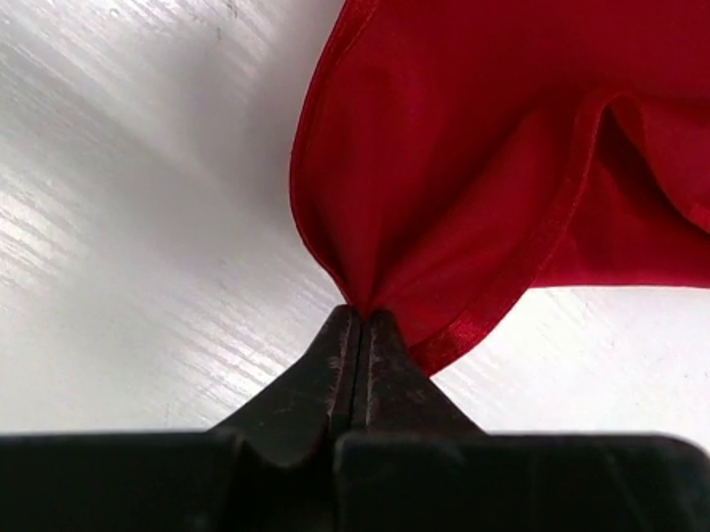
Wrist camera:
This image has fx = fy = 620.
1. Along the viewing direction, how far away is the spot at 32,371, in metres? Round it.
0.19 metres
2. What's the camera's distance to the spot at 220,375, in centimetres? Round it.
20 centimetres
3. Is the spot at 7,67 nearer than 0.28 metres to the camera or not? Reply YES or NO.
YES
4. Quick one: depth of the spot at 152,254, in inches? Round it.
7 inches
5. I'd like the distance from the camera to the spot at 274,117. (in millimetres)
183 millimetres
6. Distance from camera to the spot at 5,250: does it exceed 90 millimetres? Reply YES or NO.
YES
